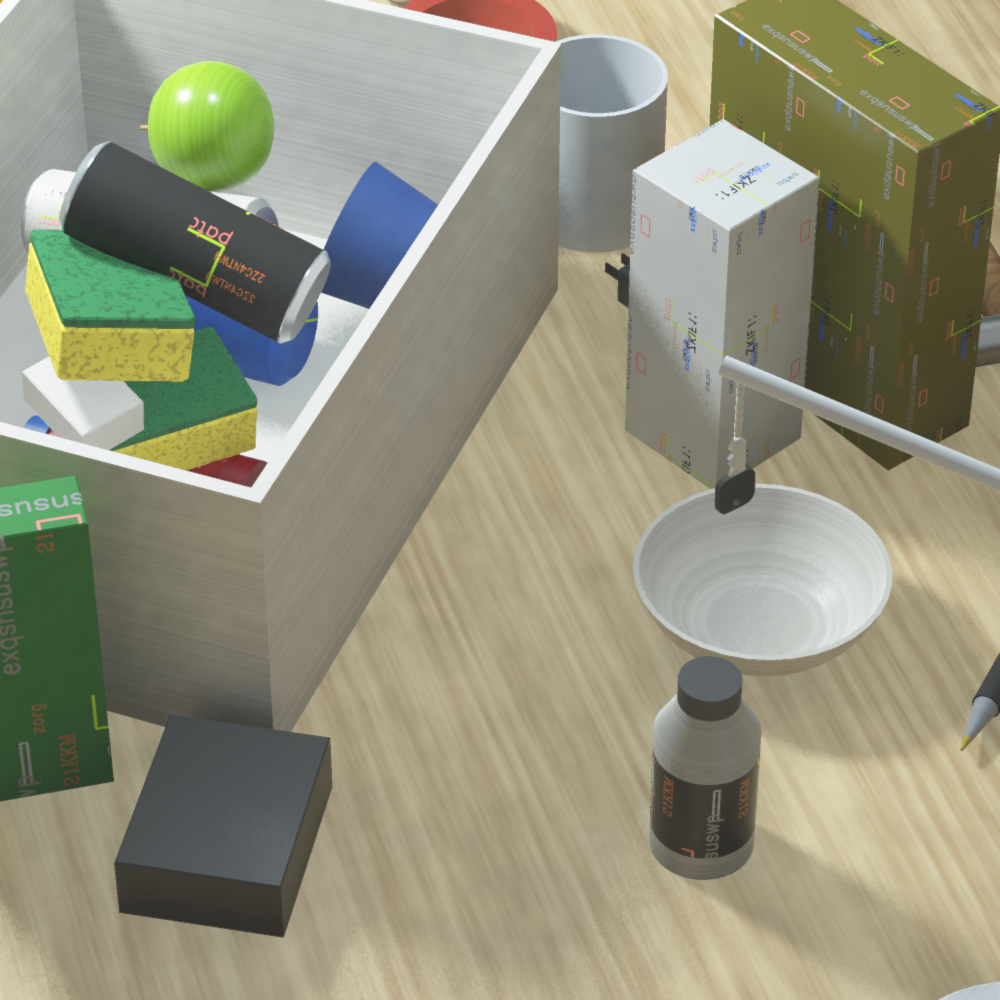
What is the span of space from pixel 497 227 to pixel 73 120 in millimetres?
306

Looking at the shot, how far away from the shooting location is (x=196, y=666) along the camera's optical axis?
5.864 ft

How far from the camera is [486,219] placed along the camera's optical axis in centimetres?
192.4

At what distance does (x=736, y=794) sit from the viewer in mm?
1715

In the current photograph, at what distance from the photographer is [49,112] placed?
2079 millimetres

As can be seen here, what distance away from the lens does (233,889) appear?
1705 millimetres

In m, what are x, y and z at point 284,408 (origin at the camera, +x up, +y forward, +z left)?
(0.050, 2.005, 0.118)

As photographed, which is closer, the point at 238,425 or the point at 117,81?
the point at 238,425

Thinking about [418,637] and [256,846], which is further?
[418,637]

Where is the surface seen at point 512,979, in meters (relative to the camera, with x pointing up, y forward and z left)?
(-0.224, 1.702, -0.006)

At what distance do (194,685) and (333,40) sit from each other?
1.367ft

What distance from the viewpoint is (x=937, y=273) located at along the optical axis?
1.898 m

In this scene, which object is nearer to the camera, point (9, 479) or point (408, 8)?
point (9, 479)

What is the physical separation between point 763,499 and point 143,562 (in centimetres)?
34.4

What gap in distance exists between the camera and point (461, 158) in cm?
204.2

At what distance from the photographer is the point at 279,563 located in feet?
5.720

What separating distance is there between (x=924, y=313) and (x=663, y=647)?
22.6cm
